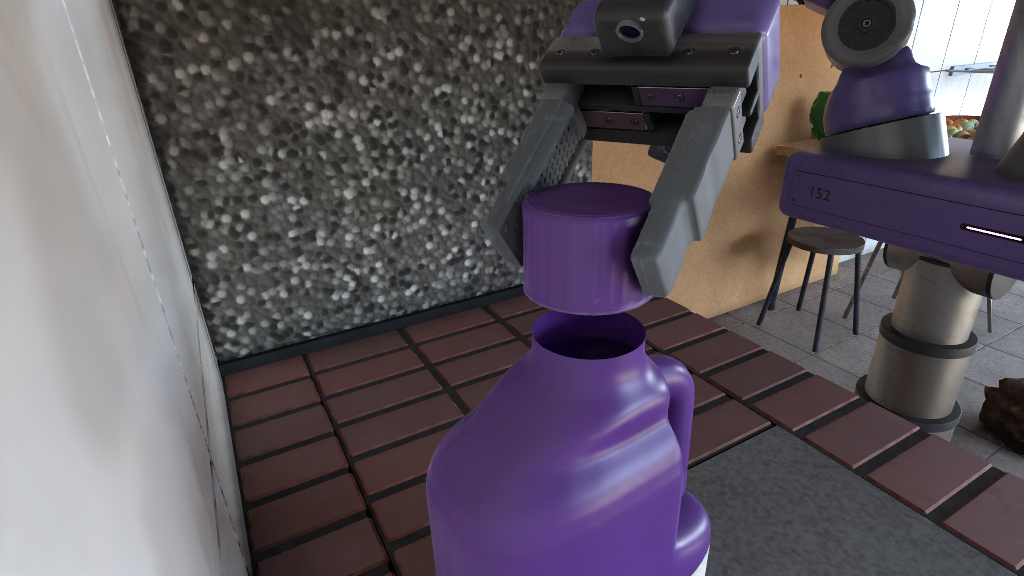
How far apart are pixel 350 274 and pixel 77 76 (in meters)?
0.486

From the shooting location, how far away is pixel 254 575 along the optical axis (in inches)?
17.24

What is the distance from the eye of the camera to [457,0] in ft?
2.242

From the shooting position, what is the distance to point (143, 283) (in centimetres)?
29.5

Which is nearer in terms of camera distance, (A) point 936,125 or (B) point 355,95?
(B) point 355,95

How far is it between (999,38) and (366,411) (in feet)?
13.894

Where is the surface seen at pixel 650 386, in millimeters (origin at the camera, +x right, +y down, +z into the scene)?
(62, 44, 251)

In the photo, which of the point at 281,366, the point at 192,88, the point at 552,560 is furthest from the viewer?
the point at 281,366

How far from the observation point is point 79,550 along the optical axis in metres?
0.117

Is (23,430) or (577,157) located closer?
(23,430)

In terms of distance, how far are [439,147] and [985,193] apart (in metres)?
0.642

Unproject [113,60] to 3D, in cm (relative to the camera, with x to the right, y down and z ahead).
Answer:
(-30.9, -17.6, 43.4)

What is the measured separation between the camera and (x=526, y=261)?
23.6cm

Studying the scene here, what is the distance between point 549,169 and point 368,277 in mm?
541

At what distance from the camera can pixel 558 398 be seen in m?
0.242

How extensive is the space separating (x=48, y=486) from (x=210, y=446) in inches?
13.10

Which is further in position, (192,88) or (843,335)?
(843,335)

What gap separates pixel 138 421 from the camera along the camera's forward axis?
201mm

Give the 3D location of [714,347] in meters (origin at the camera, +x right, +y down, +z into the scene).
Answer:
(0.261, 0.077, 0.723)

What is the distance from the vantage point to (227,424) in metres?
0.633

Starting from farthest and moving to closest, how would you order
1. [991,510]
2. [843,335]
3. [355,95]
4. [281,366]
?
1. [843,335]
2. [281,366]
3. [355,95]
4. [991,510]

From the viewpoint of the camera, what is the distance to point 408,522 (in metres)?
0.478

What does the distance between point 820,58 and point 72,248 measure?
2932 mm
